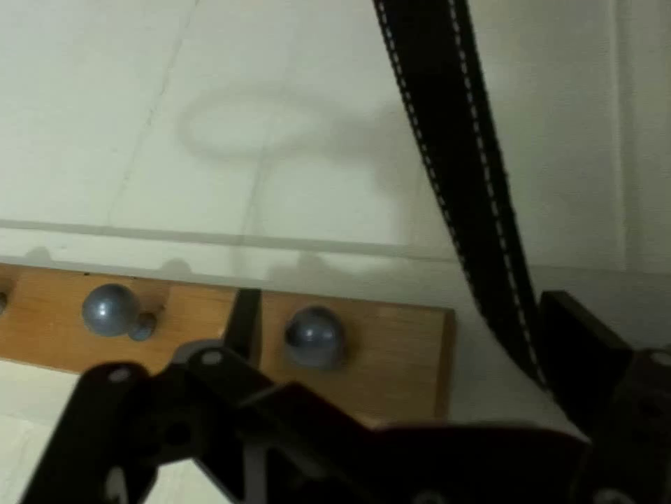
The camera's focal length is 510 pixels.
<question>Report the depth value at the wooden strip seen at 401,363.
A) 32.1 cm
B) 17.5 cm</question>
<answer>B) 17.5 cm</answer>
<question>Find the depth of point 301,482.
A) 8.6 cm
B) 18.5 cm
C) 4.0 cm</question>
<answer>A) 8.6 cm</answer>
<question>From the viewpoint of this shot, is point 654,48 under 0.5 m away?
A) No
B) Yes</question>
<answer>B) Yes</answer>
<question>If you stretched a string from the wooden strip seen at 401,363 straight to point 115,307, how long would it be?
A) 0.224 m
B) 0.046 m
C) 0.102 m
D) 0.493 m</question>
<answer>C) 0.102 m</answer>
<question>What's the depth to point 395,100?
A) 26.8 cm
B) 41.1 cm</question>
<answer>A) 26.8 cm</answer>
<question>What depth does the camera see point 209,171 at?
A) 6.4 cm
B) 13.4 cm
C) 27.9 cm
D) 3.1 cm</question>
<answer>C) 27.9 cm</answer>
